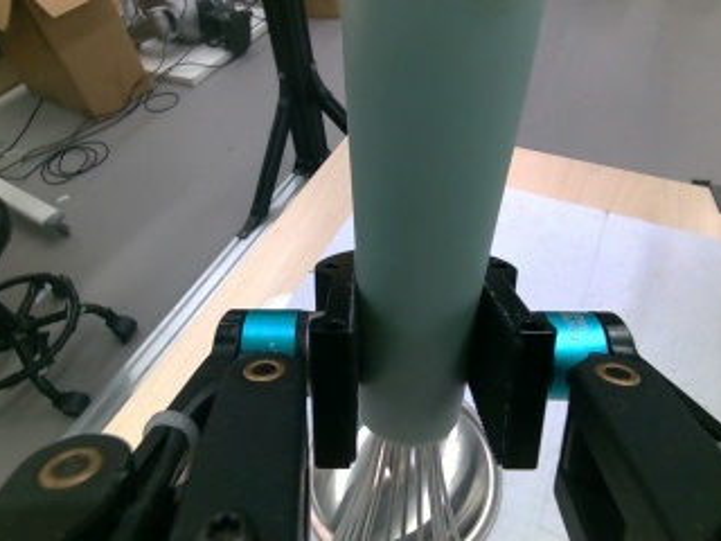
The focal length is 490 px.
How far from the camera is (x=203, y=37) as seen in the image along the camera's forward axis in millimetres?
2092

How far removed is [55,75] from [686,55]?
95.06 inches

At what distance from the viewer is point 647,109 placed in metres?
1.70

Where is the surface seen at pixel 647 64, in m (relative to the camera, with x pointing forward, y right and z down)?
(1.891, 1.123, -0.806)

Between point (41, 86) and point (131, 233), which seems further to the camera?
point (41, 86)

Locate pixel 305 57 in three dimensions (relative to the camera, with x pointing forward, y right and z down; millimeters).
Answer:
(1204, -136, -525)

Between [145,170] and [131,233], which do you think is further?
[145,170]

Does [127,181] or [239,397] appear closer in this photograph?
[239,397]

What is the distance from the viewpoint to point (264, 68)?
2.05m

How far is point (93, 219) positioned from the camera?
1.52 metres

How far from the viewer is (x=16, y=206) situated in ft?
4.87

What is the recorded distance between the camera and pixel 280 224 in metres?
0.55

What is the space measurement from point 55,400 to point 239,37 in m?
1.60

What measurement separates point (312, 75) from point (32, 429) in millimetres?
1066

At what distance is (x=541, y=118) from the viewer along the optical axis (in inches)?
67.50

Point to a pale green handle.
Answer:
[433,204]

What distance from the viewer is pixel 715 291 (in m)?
0.44

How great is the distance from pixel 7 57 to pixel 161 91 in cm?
57.7
